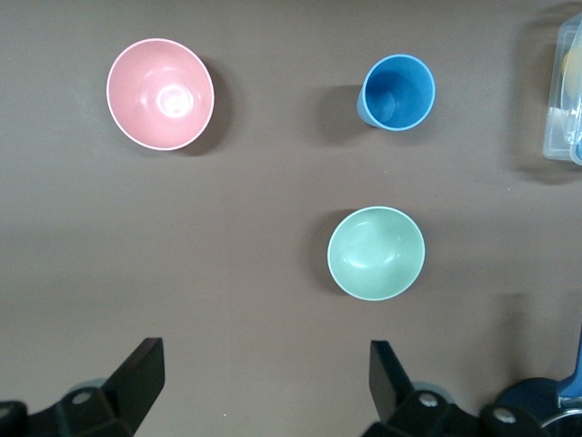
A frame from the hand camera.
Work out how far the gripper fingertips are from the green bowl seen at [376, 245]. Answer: It's 15.7 in.
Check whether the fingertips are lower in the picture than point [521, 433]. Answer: No.
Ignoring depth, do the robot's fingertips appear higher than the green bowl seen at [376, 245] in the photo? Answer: No.
